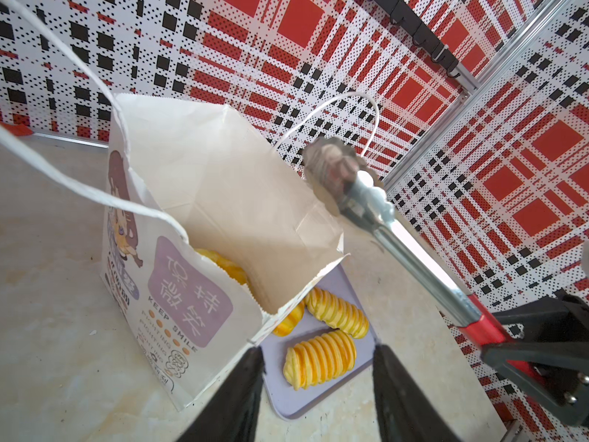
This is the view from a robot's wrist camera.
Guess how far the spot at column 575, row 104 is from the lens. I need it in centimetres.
approximately 52.3 cm
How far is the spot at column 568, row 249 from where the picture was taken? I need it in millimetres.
approximately 525 mm
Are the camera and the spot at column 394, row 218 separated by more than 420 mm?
nope
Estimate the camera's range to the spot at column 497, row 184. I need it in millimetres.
approximately 648 mm
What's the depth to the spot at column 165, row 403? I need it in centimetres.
approximately 32.8 cm
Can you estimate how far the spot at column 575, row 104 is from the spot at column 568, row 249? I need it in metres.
approximately 0.325 m
